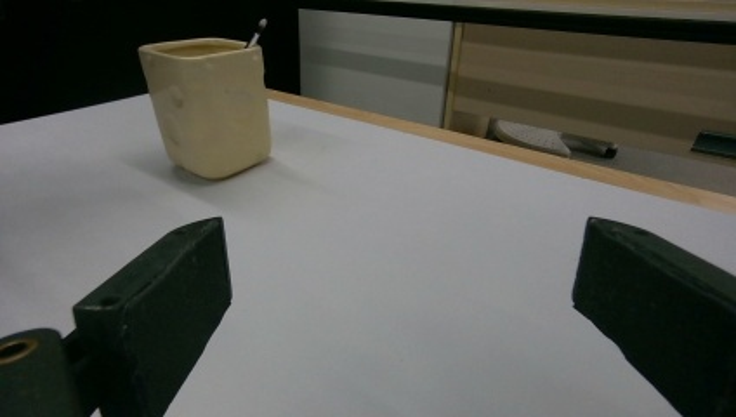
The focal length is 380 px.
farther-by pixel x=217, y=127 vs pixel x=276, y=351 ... 0.128 meters.
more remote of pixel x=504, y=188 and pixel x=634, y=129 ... Pixel x=634, y=129.
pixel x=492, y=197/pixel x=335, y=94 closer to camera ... Pixel x=492, y=197.
